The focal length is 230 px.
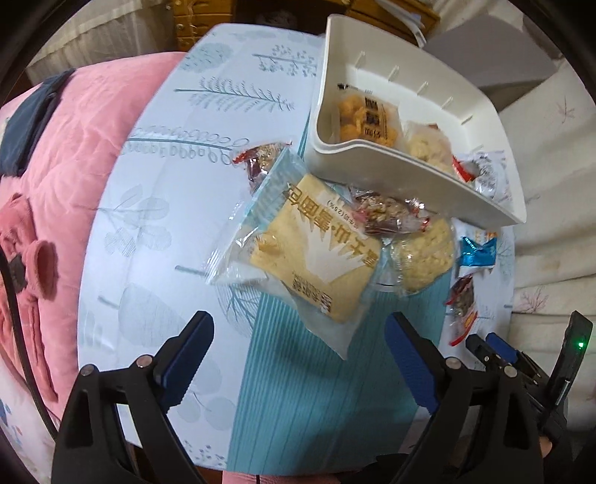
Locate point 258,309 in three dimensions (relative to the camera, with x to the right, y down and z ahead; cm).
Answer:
(-3.5, 5.3, 20.4)

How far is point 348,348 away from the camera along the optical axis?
8.45 inches

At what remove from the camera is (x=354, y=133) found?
0.21m

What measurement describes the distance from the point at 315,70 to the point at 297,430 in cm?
46.4

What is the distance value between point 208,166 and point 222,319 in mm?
151

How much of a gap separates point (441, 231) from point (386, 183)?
91 millimetres

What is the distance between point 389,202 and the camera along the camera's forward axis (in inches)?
7.76

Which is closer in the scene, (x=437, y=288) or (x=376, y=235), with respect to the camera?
(x=376, y=235)

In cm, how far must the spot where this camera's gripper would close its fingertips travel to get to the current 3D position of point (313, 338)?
9.4

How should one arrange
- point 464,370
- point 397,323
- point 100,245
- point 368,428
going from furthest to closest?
point 368,428
point 100,245
point 397,323
point 464,370

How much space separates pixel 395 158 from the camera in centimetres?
15.5

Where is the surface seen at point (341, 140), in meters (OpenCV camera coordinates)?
(0.045, -0.112, 0.209)

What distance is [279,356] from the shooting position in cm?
20.2

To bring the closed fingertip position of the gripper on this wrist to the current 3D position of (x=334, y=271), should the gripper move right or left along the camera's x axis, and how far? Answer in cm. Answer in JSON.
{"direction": "right", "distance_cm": 3.2}

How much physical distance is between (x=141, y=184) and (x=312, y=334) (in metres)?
0.23

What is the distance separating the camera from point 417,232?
210 mm

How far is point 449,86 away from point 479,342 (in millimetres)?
389

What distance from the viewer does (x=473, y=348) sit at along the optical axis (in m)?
0.18

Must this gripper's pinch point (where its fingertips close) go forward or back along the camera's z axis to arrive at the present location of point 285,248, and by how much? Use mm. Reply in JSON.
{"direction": "forward", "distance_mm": 47}

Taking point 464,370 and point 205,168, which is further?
point 205,168

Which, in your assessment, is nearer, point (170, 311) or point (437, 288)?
point (170, 311)

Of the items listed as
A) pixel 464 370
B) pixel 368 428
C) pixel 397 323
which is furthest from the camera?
pixel 368 428

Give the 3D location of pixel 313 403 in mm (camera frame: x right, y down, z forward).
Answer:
(18, 157, 201)

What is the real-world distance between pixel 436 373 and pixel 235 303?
0.570ft

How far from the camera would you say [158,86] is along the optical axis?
21.1 cm

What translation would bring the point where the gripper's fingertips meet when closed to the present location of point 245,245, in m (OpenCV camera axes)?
(-0.038, -0.040, 0.039)

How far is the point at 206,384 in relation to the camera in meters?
0.18
